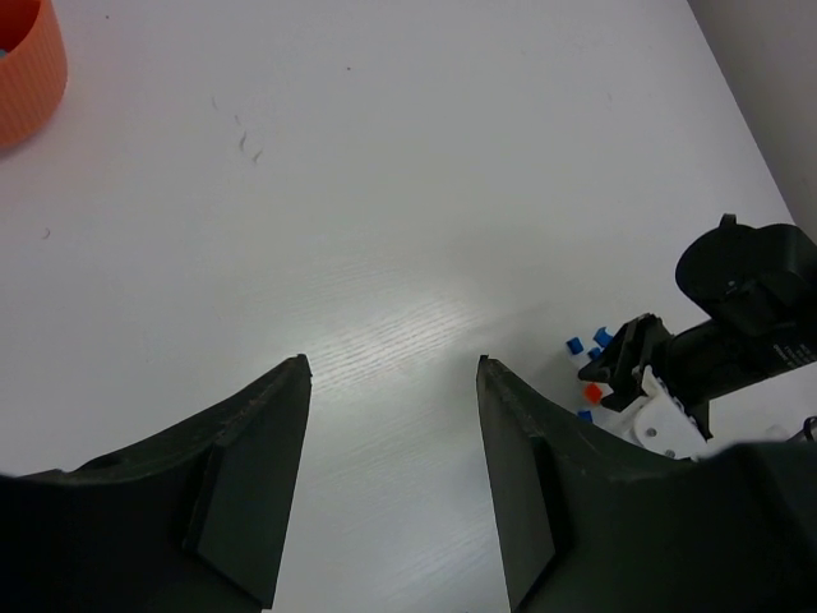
| the bowl at <27, 77> along-axis offset from the gripper tips | 225 millimetres |
| the bowl at <27, 77> L/R of the fingertips | Left |
